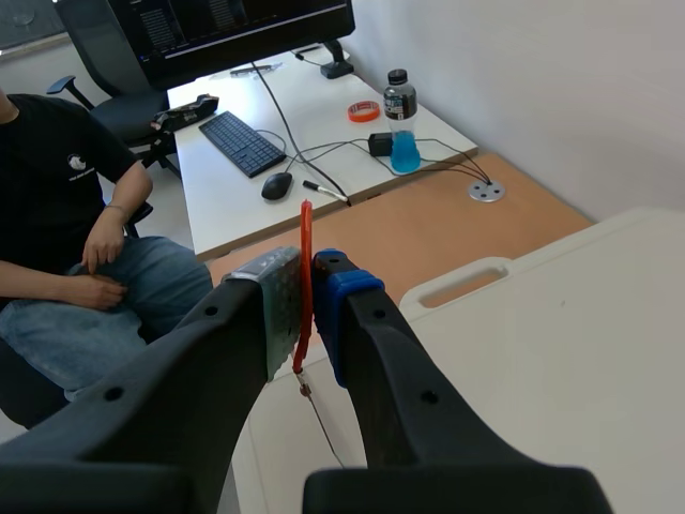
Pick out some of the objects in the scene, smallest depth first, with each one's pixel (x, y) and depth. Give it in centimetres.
- blue drink bottle: [400, 97], 83.9 cm
- black computer mouse: [277, 185], 97.2 cm
- black power adapter: [379, 145], 99.9 cm
- black office chair: [28, 398], 101.9 cm
- black computer monitor: [173, 42], 108.3 cm
- black keyboard: [254, 154], 110.5 cm
- orange tape roll: [365, 111], 117.0 cm
- black office chair: [97, 38], 231.0 cm

